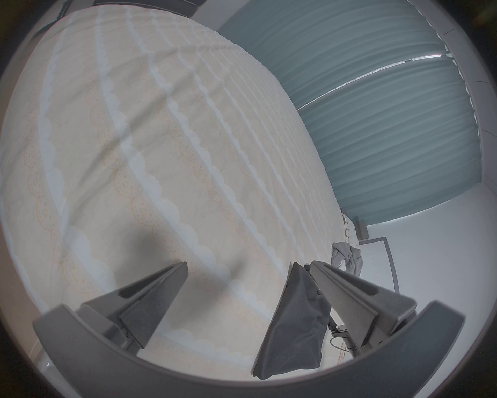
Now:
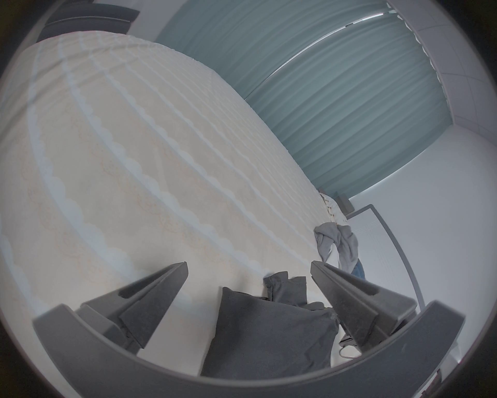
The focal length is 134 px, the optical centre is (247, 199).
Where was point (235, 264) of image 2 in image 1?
[297, 252]
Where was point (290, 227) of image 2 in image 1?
[320, 238]
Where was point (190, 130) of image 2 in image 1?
[279, 158]
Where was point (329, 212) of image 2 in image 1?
[345, 233]
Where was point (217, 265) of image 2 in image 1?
[291, 251]
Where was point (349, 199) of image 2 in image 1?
[367, 226]
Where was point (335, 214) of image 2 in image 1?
[351, 236]
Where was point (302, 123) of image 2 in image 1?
[343, 145]
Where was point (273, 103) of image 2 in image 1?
[321, 120]
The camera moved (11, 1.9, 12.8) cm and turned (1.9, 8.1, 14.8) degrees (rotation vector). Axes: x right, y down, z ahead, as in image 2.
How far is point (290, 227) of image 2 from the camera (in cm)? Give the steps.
Match in image 1: (320, 238)
Lens distortion: too large to triangulate
Depth ≈ 32.5 cm
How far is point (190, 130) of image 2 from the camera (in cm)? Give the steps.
Match in image 1: (279, 158)
Lens distortion: too large to triangulate
Depth ≈ 21.5 cm
